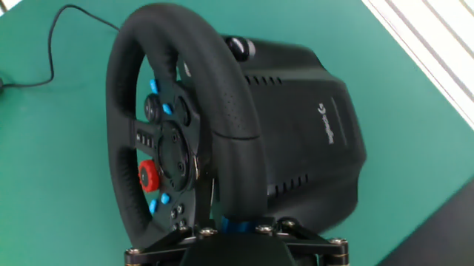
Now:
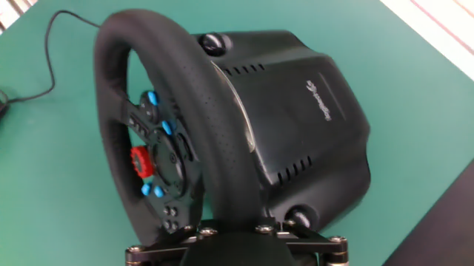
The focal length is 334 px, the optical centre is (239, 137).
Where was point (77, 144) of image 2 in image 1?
[71, 139]
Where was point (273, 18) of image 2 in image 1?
[281, 36]
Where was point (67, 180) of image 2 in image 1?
[57, 174]
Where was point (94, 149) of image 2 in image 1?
[87, 146]
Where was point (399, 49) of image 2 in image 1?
[400, 85]
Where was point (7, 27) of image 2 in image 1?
[8, 9]
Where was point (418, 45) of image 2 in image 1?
[419, 82]
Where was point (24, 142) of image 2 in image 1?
[17, 130]
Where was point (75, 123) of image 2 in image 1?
[70, 117]
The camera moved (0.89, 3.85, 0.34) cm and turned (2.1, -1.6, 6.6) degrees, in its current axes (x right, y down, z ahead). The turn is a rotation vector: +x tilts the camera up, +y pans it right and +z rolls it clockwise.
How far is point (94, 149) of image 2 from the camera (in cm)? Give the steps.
In image 1: (87, 146)
Lens distortion: small
With the camera's turn undone = (87, 146) rotated by (-2.1, 1.6, -6.6) degrees = (100, 175)
Parallax in y = 175 − 149 = 26 px
Pixels from centre = 175 − 137 = 38 px
Depth = (focal length × move down − pixels from centre × move ahead) ÷ parallax = (334 × 3.85 − 38 × 0.34) ÷ 26 = (1285.9 − 12.92) ÷ 26 = 1272.98 ÷ 26 = 49.0 cm
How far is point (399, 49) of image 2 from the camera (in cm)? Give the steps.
In image 1: (400, 85)
Lens distortion: small
With the camera's turn undone = (400, 85) rotated by (-2.1, 1.6, -6.6) degrees = (404, 78)
Parallax in y = 78 − 49 = 29 px
Pixels from centre = 78 − 137 = -59 px
Depth = (focal length × move down − pixels from centre × move ahead) ÷ parallax = (334 × 3.85 − (-59) × 0.34) ÷ 29 = (1285.9 − (-20.06)) ÷ 29 = 1305.96 ÷ 29 = 45.0 cm
